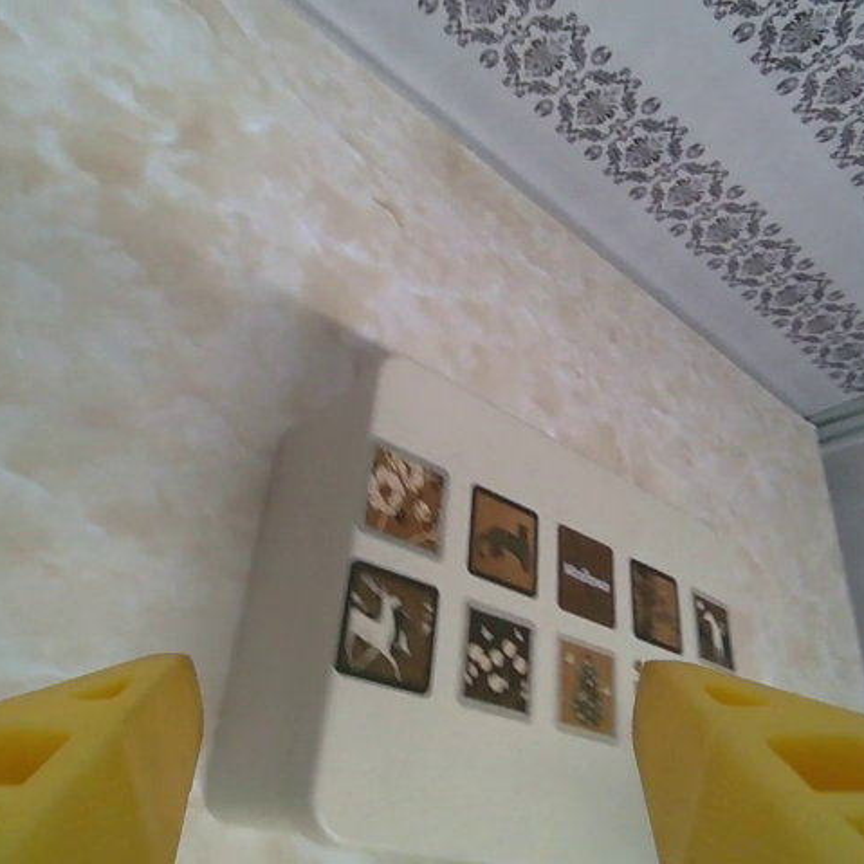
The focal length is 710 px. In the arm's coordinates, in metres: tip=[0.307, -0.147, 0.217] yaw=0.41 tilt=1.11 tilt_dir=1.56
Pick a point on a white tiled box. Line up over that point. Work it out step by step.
White tiled box: at (325, 754)
Going straight down, the gripper lands at: (18, 765)
Offset right in the image: about 0.065 m
Offset up in the image: about 0.003 m
Image right, in the arm's axes = (cos(yaw), sin(yaw)) = (cos(0.41), sin(0.41)) = (0.917, 0.399)
Image up, in the arm's axes = (-sin(yaw), cos(yaw)) = (-0.399, 0.917)
Move = offset right * image right + offset up * image up = 0.065 * (0.917, 0.399) + 0.003 * (-0.399, 0.917) = (0.058, 0.029) m
Goal = tip + move = (0.307, -0.147) + (0.058, 0.029) = (0.365, -0.118) m
Length of the move = sqrt(0.058^2 + 0.029^2) = 0.065 m
Lined up already (within 0.02 m)? 0.065 >= 0.02, so no
